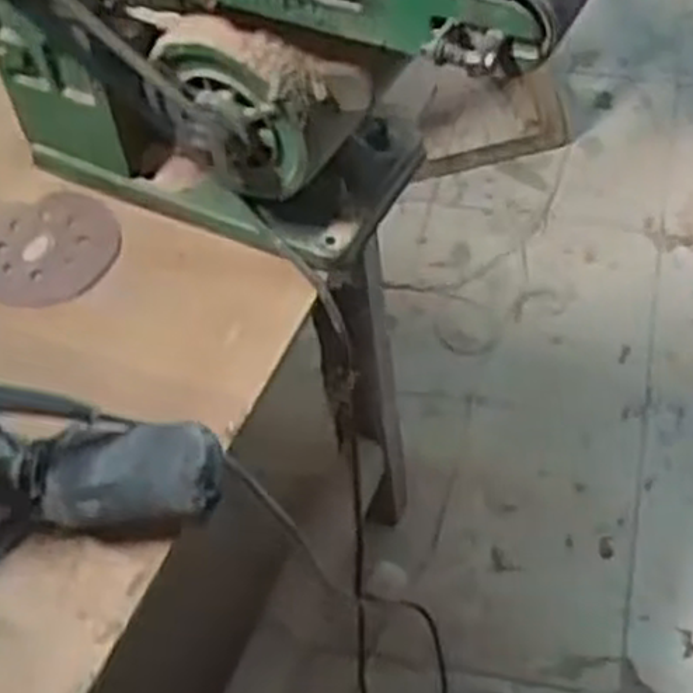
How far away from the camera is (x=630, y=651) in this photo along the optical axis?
132.4 cm

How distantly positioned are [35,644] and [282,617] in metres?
0.535

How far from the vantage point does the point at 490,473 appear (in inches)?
57.61

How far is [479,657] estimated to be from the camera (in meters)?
1.324

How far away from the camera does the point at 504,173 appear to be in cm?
177.0

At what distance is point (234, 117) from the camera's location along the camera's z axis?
0.734 metres

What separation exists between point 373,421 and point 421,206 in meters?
0.604

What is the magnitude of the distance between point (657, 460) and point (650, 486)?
0.042 m

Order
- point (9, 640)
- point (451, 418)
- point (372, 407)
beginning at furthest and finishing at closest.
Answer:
point (451, 418), point (372, 407), point (9, 640)

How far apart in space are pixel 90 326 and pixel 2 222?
139 millimetres

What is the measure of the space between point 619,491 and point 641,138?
0.688 meters

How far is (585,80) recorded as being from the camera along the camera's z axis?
6.275 feet

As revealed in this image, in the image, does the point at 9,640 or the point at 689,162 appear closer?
the point at 9,640

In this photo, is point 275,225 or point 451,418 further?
point 451,418

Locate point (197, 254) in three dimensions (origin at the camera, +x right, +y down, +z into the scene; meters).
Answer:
(-0.114, -0.071, 0.837)

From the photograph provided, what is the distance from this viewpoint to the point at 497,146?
1.795m

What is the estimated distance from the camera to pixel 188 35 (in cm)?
70.8

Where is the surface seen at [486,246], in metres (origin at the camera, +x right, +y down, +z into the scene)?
(0.224, -0.161, 1.701)

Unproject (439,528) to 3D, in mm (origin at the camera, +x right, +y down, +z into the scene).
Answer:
(124, 239, 1417)

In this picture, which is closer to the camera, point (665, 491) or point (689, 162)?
point (665, 491)

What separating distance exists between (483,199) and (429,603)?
2.299 feet

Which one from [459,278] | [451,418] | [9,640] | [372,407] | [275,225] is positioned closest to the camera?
[9,640]

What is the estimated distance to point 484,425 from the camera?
1.510 meters
